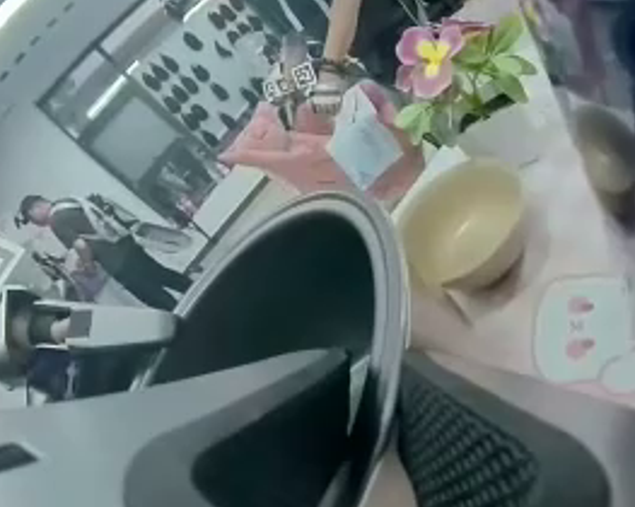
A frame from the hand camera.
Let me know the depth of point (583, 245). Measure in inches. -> 8.3 inches.
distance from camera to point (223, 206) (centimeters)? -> 450.0 centimeters.
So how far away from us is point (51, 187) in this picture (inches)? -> 154.0 inches.
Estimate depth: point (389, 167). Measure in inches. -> 56.0 inches.
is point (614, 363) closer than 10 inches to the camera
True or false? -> True.
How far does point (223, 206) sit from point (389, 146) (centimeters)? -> 348.3 centimeters.
